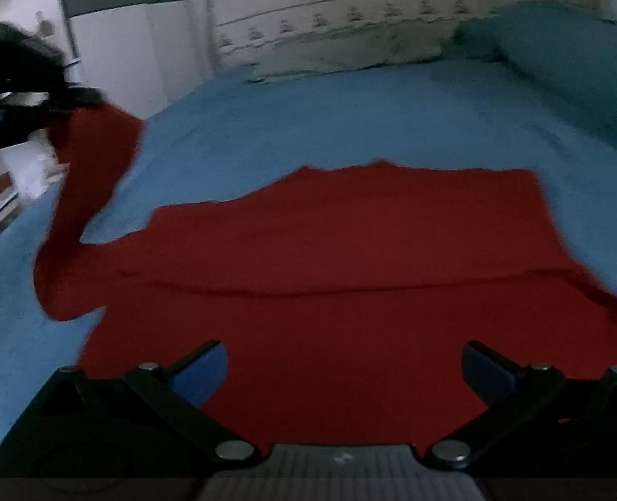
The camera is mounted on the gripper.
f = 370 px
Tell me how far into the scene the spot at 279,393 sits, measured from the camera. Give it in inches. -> 9.0 inches.
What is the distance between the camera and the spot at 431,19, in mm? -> 1337 millimeters.
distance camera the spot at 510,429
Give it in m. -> 0.058 meters.
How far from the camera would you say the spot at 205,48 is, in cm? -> 161.5 centimeters.
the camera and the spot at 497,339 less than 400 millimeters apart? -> Yes.
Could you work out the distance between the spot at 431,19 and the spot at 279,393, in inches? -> 66.1 inches.
